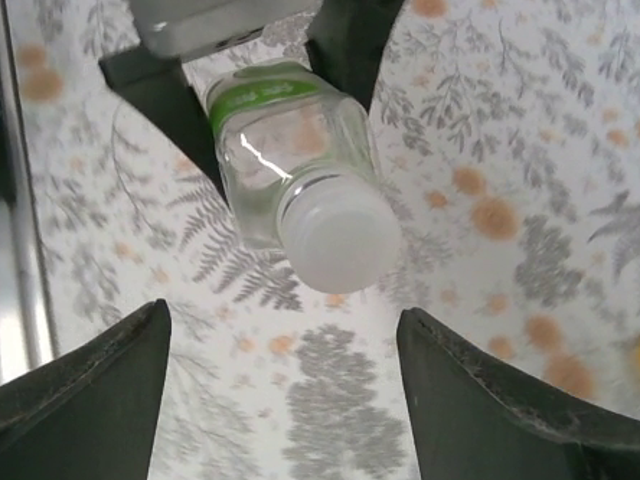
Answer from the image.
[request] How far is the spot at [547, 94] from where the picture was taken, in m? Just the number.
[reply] 0.576
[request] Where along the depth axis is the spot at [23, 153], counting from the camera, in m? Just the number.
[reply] 0.498
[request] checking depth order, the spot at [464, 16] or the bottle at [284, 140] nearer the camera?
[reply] bottle at [284, 140]
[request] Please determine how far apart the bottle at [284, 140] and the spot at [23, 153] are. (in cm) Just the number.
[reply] 40.8
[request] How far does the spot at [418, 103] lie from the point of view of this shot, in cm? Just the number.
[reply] 55.7
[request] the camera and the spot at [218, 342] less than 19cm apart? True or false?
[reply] false
